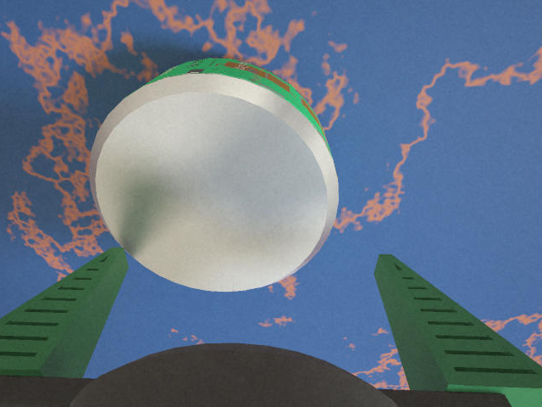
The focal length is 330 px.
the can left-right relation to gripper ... Left.
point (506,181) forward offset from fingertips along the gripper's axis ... 3.2 cm.
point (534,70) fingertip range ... 11.8 cm.
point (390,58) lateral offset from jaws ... Right by 4.7 cm.
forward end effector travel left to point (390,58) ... 3.5 cm.
